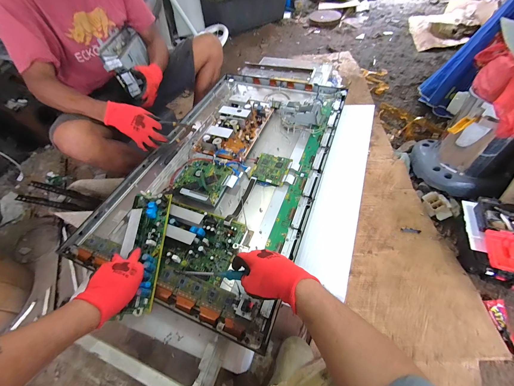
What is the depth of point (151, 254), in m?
0.541
